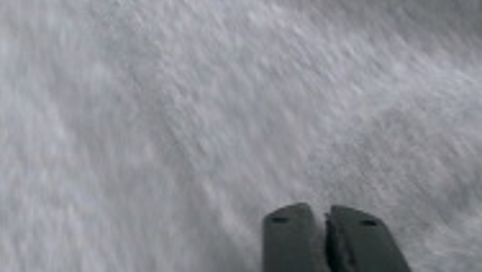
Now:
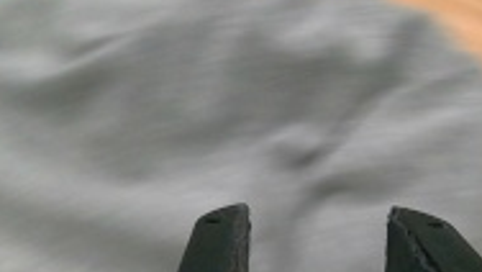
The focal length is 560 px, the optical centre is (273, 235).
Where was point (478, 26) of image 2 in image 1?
out of view
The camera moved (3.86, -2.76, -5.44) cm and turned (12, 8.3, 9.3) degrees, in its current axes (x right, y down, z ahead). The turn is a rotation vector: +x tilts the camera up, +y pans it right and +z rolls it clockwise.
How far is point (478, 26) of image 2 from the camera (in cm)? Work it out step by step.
Match in image 1: out of view, so can't triangulate
Depth ≈ 30.3 cm
